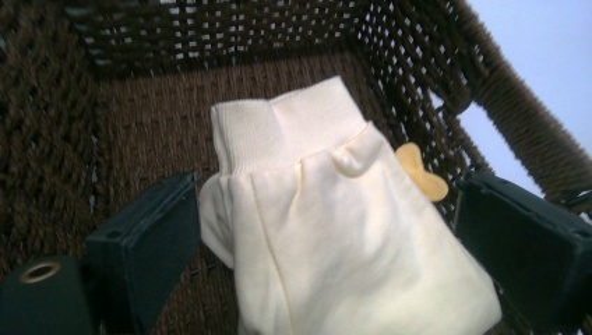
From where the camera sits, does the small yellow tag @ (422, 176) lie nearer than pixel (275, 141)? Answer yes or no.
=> no
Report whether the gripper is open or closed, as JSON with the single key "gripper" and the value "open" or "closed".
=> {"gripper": "open"}
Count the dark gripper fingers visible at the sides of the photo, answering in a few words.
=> two fingers
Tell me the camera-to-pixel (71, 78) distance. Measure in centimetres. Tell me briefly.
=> The depth is 20.7 cm.
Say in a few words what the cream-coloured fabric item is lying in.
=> a dark brown woven basket
